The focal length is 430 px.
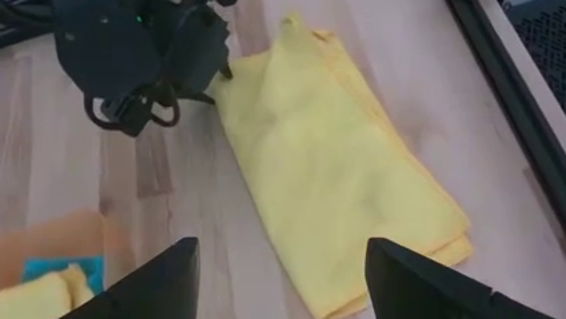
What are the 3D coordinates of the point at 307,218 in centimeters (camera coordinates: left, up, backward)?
(-2.1, -5.3, -39.4)

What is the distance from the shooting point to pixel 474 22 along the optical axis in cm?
45.3

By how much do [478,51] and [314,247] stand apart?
0.817ft

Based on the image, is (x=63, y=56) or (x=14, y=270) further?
(x=14, y=270)

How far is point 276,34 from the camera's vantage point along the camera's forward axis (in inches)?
19.89

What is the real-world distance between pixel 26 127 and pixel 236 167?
0.921ft

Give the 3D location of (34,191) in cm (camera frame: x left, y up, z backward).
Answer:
(27.7, -3.5, -45.6)

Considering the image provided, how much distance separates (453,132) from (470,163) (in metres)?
0.034

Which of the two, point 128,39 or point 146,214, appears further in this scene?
point 146,214

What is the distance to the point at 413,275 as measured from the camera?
0.084 meters

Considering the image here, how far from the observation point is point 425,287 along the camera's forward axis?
0.080 m

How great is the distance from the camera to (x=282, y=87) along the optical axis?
466 millimetres

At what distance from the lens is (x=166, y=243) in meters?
0.403

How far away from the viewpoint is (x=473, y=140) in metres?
0.405

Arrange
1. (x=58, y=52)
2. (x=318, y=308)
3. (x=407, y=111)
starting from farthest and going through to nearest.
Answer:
(x=407, y=111) → (x=318, y=308) → (x=58, y=52)

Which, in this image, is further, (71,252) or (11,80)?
(11,80)

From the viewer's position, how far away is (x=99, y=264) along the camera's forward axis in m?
0.363

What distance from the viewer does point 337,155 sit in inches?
16.49

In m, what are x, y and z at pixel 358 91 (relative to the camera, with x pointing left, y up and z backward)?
(-0.074, 0.068, -0.449)

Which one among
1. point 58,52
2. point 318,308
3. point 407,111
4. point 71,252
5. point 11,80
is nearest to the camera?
point 58,52

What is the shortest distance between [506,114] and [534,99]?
25mm

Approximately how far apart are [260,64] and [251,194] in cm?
15.5

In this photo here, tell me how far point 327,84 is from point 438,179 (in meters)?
0.146
